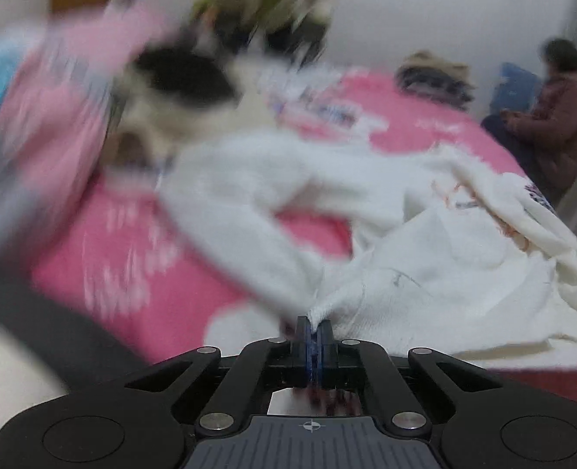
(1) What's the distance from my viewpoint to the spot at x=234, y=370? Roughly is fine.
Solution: approx. 8 cm
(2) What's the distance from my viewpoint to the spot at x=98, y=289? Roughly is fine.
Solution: approx. 28 cm
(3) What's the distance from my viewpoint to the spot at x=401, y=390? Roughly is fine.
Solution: approx. 7 cm
